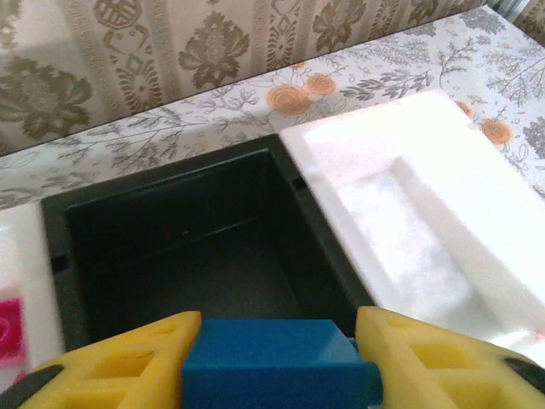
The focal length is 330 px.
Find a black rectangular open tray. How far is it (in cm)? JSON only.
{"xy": [317, 249], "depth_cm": 16.0}
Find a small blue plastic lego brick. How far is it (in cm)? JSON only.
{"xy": [272, 365], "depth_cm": 6.5}
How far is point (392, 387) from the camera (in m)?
0.07
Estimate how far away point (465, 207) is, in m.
0.23
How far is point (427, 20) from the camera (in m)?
0.43
